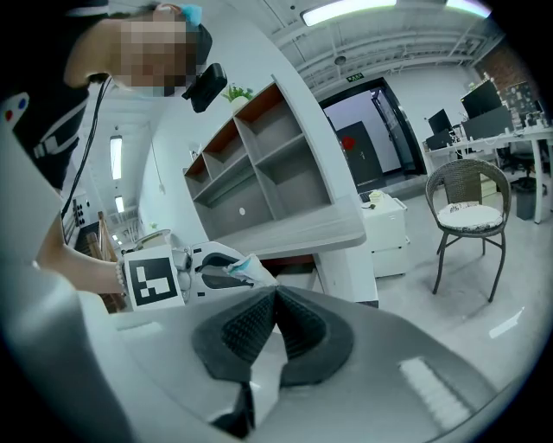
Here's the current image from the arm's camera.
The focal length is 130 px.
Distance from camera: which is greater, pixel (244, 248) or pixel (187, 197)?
It would be pixel (187, 197).
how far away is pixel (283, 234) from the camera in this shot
12.5 inches, roughly.
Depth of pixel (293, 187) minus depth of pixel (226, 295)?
Depth difference is 17.1 inches.
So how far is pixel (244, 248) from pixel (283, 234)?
Approximately 4.1 inches.
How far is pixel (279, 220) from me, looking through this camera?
I'd estimate 23.5 inches.
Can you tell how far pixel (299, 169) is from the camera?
I'd estimate 23.1 inches.
